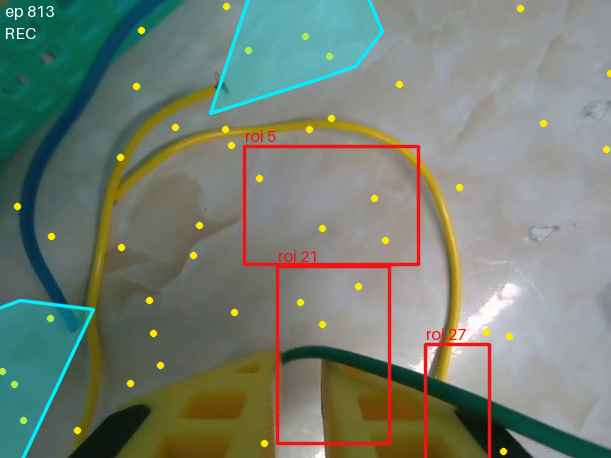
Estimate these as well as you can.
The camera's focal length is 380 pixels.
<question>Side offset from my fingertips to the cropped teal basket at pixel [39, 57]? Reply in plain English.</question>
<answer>81 mm left.</answer>
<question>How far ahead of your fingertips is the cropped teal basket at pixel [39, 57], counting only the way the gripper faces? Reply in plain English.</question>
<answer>It's 56 mm.</answer>
